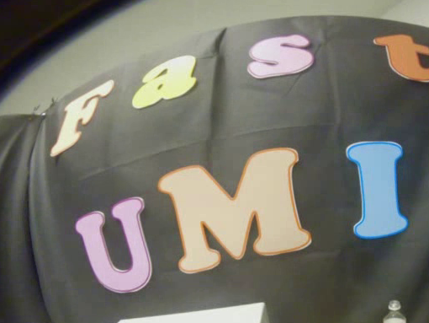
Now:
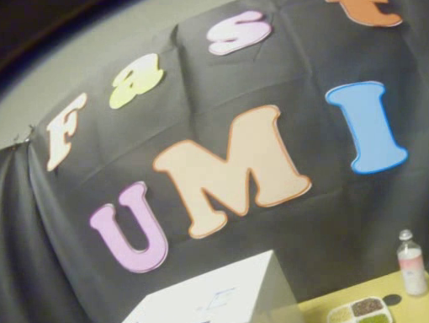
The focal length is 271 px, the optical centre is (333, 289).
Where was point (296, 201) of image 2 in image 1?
[293, 256]
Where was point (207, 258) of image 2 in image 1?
[191, 294]
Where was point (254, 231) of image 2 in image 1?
[245, 277]
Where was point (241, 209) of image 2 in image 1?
[237, 252]
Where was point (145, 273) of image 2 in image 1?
[122, 294]
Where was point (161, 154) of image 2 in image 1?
[169, 174]
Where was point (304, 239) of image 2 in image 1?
[293, 295]
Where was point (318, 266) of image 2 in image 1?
[302, 322]
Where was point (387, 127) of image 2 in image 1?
[395, 193]
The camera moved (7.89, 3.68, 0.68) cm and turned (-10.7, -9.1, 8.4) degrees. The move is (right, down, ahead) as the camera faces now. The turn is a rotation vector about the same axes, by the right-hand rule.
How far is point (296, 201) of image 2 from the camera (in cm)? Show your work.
Same point in image 1: (293, 256)
Lens distortion: too large to triangulate
Depth by eye ≈ 68.3 cm
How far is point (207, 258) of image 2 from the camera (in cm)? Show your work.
Same point in image 1: (191, 294)
Lens distortion: too large to triangulate
Depth by eye ≈ 73.0 cm
